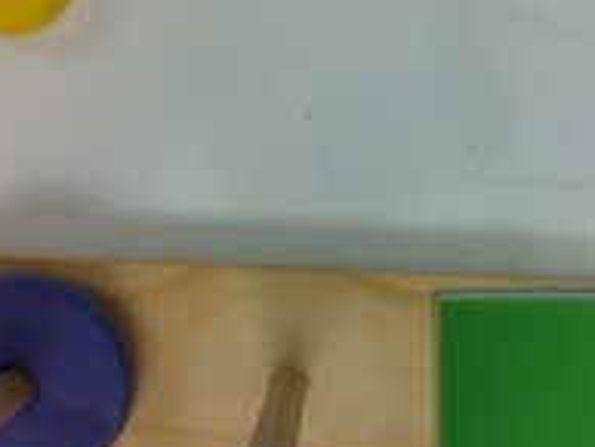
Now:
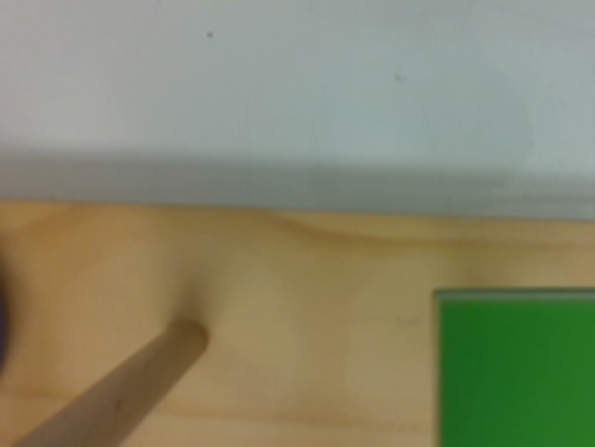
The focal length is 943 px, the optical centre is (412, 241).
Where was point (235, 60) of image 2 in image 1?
[330, 137]
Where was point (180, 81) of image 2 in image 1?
[281, 156]
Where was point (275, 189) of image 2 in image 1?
[363, 250]
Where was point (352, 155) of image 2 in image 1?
[430, 221]
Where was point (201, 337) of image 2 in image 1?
[304, 383]
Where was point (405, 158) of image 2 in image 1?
[476, 223]
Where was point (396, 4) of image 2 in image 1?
[470, 89]
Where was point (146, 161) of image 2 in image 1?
[251, 225]
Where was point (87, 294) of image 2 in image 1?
[205, 344]
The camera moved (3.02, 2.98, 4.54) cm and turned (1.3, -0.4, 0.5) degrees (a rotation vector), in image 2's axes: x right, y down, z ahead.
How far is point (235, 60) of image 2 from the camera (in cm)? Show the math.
Same point in image 1: (330, 137)
Lens distortion: small
Without the rotation = (330, 137) rotated by (-1.3, 0.4, -0.5) degrees = (336, 159)
Disparity in x = 336 - 235 = 101 px
Pixels from centre = 336 - 412 = -76 px
Depth = (focal length × move right - pixels from centre × move ahead) / disparity = (943 × 3.02 - (-76) × 4.54) / 101 = (2847.86 - (-345.04)) / 101 = 3192.9 / 101 = 31.6 cm
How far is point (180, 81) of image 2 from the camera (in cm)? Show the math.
Same point in image 1: (281, 156)
Lens distortion: small
Without the rotation = (281, 156) rotated by (-1.3, 0.4, -0.5) degrees = (287, 179)
Disparity in x = 287 - 180 = 107 px
Pixels from centre = 287 - 412 = -125 px
Depth = (focal length × move right - pixels from centre × move ahead) / disparity = (943 × 3.02 - (-125) × 4.54) / 107 = (2847.86 - (-567.5)) / 107 = 3415.36 / 107 = 31.9 cm
